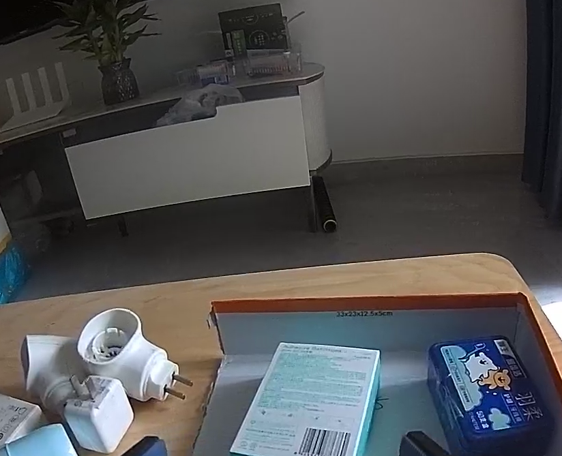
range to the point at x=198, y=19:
1.4 m.
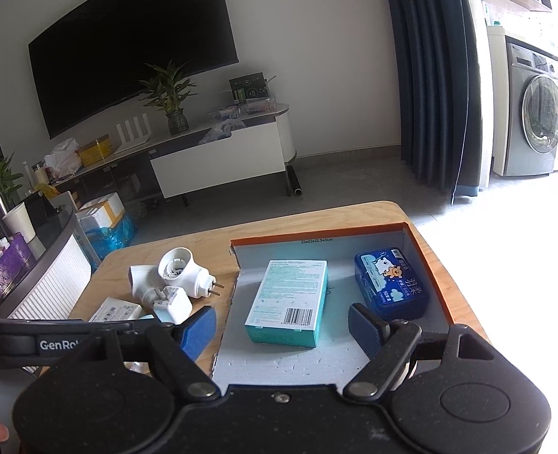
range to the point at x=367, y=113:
1.4 m.
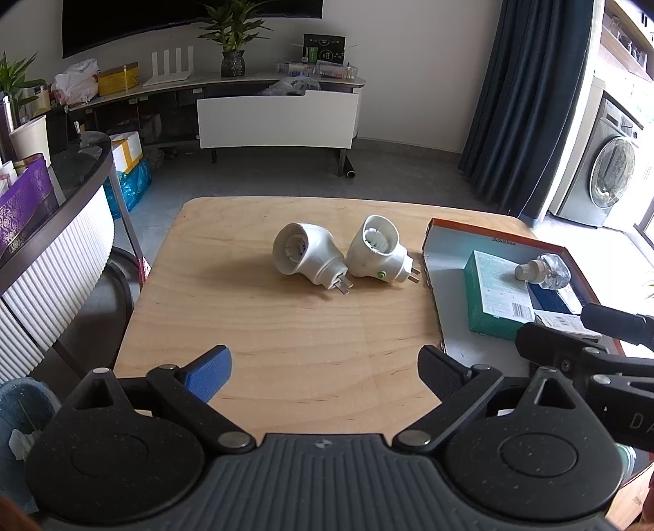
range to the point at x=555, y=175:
1.0 m.
